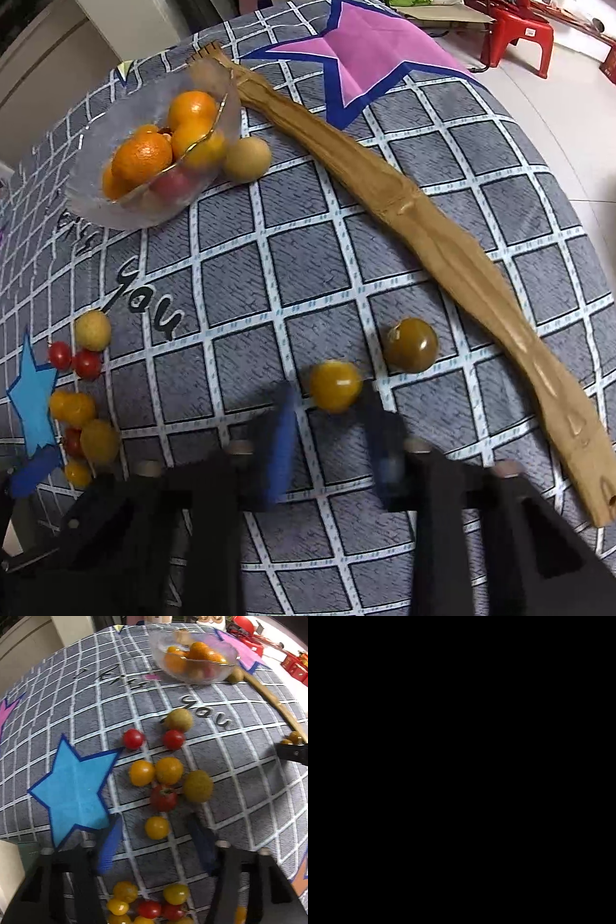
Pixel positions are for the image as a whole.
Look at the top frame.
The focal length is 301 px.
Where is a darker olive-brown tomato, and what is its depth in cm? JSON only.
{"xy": [411, 345], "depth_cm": 11.1}
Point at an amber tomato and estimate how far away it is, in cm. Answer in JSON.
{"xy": [336, 386], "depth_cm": 11.2}
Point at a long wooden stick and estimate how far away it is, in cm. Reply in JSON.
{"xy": [421, 225], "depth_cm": 13.1}
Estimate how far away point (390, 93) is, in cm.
15.5
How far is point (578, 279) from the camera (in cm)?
11.9
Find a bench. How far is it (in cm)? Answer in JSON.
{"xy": [504, 186], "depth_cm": 13.3}
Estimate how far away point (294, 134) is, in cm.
15.4
